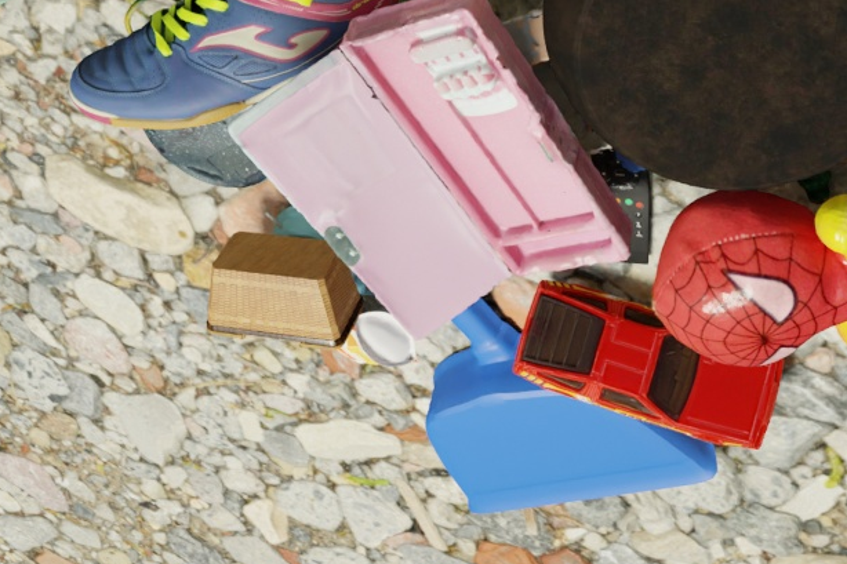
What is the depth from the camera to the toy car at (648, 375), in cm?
93.0
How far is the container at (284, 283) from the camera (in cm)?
96.9
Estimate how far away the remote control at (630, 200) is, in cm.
89.4
